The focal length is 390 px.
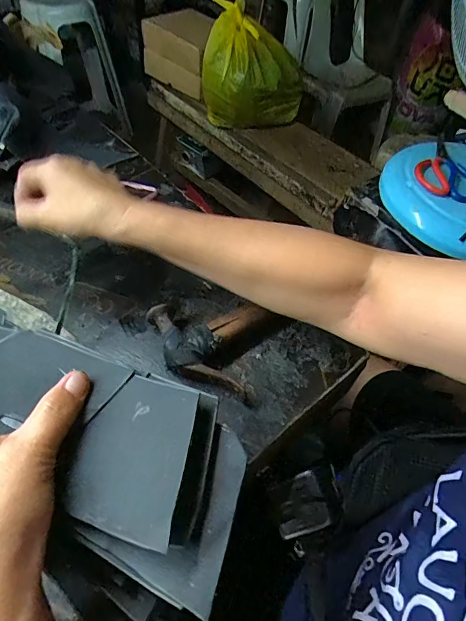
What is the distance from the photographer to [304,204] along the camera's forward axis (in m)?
1.04

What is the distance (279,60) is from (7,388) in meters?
1.20

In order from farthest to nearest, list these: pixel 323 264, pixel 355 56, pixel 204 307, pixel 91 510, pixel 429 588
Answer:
pixel 355 56, pixel 204 307, pixel 323 264, pixel 429 588, pixel 91 510

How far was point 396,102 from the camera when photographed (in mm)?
1655

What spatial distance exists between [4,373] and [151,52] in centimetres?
132.3

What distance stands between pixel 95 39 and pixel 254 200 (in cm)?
120.3

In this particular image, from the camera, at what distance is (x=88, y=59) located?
75.26 inches

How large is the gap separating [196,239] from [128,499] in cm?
21.2

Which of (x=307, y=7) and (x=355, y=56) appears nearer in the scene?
(x=307, y=7)

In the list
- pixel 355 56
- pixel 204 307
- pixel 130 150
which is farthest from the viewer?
pixel 355 56

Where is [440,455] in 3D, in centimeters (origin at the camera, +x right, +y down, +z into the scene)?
(18.0, 12.5, 33.7)

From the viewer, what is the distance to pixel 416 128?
1.81m

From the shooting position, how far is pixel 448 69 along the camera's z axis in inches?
60.44

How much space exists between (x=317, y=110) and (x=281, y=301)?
5.439ft

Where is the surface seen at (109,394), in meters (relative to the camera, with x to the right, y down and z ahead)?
(-0.074, 0.050, 0.238)

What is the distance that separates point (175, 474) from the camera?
0.629ft

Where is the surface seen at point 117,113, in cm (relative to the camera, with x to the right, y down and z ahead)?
(-61.9, -105.5, 208.9)

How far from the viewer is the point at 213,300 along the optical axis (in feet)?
1.39

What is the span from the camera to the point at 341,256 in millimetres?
315

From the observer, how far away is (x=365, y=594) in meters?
0.27

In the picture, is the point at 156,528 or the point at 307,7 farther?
the point at 307,7

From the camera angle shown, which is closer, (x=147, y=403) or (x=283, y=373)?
(x=147, y=403)

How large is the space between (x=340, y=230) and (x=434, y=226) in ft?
0.59
